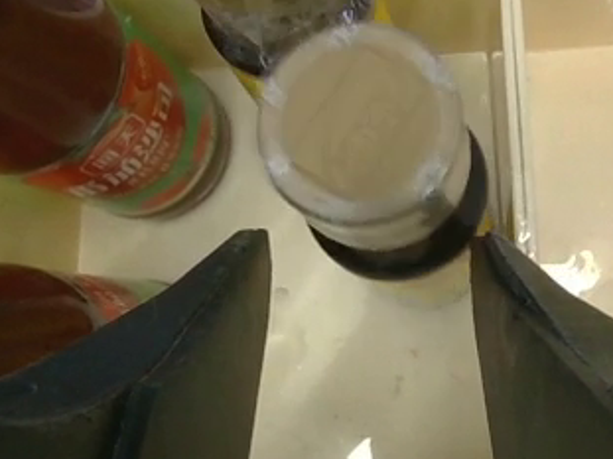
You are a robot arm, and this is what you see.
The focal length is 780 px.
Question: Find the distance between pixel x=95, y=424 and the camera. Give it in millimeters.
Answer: 65 mm

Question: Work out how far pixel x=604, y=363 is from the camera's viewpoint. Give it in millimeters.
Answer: 83 mm

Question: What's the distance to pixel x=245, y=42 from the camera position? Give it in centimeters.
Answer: 14.7 cm

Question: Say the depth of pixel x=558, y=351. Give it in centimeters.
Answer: 8.7 cm

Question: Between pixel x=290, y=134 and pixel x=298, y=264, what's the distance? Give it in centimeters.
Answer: 15.0 cm

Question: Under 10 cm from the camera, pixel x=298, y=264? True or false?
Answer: False

